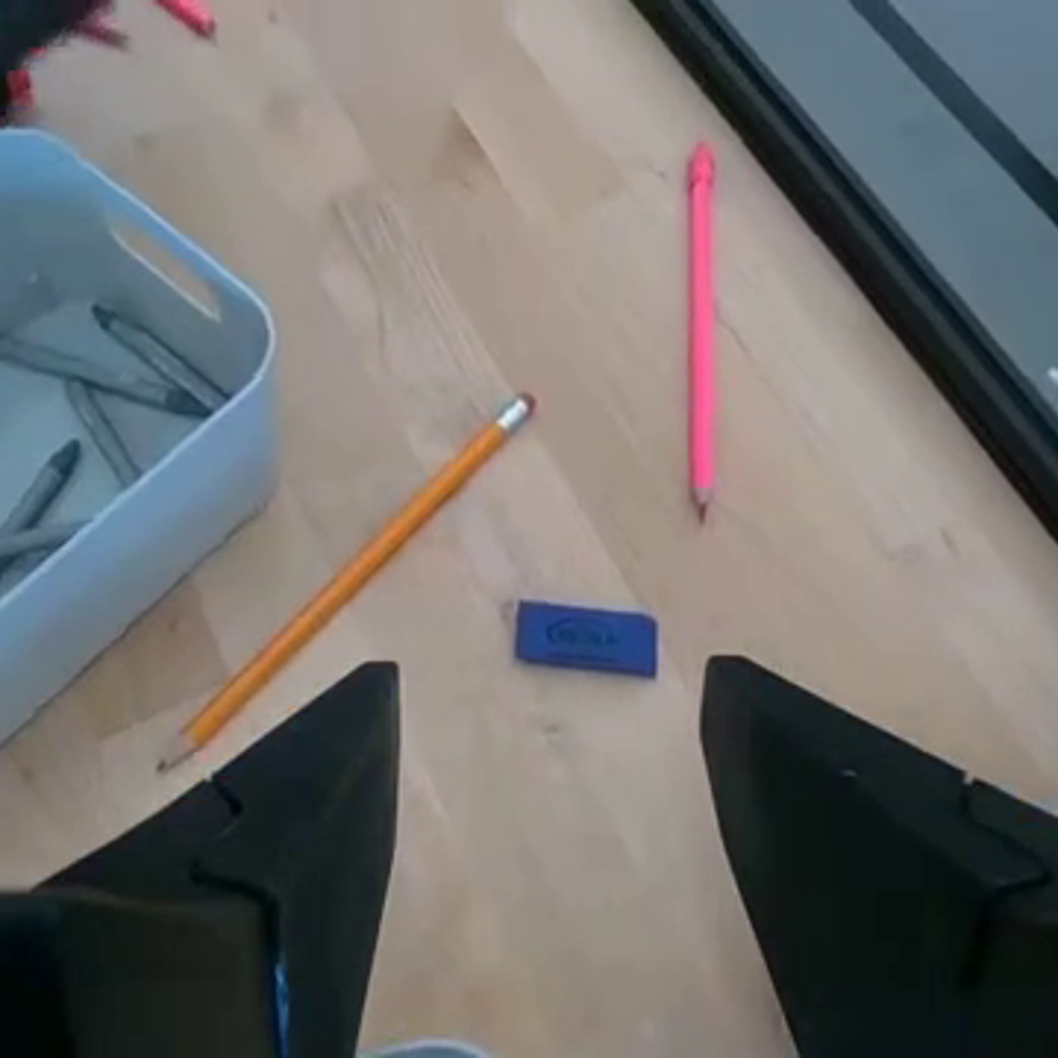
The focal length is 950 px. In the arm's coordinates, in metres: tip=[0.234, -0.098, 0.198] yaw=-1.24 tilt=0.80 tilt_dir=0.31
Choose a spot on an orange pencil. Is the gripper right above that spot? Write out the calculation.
Orange pencil: at (312, 618)
Spot straight below the gripper: (474, 876)
Offset right in the image ~ -0.056 m
Offset up in the image ~ 0.084 m
Image right, in the arm's axes = (cos(yaw), sin(yaw)) = (cos(-1.24), sin(-1.24)) = (0.325, -0.946)
Image up, in the arm's axes = (-sin(yaw), cos(yaw)) = (0.946, 0.325)
Move = offset right * image right + offset up * image up = -0.056 * (0.325, -0.946) + 0.084 * (0.946, 0.325) = (0.061, 0.080) m
Target = tip + move = (0.234, -0.098) + (0.061, 0.080) = (0.295, -0.018) m
Length of the move = sqrt(0.061**2 + 0.080**2) = 0.101 m
Lined up (within 0.02 m)? 0.101 >= 0.02, so no
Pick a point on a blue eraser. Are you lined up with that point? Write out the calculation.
Blue eraser: at (574, 636)
Spot straight below the gripper: (474, 876)
Offset right in the image ~ 0.034 m
Offset up in the image ~ 0.078 m
Image right, in the arm's axes = (cos(yaw), sin(yaw)) = (cos(-1.24), sin(-1.24)) = (0.325, -0.946)
Image up, in the arm's axes = (-sin(yaw), cos(yaw)) = (0.946, 0.325)
Move = offset right * image right + offset up * image up = 0.034 * (0.325, -0.946) + 0.078 * (0.946, 0.325) = (0.085, -0.007) m
Target = tip + move = (0.234, -0.098) + (0.085, -0.007) = (0.319, -0.105) m
Length of the move = sqrt(0.085**2 + (-0.007)**2) = 0.085 m
Lined up (within 0.02 m)? 0.085 >= 0.02, so no
